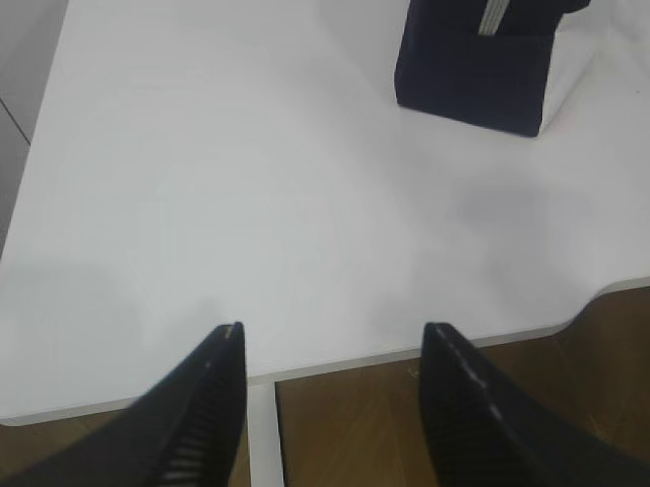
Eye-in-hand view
- point [15, 23] observed depth: 0.698m
- greater camera distance (point [70, 298], point [414, 440]): point [414, 440]
- point [216, 157] distance from lens: 0.452m
- farther of point [68, 406] and point [360, 406]: point [360, 406]
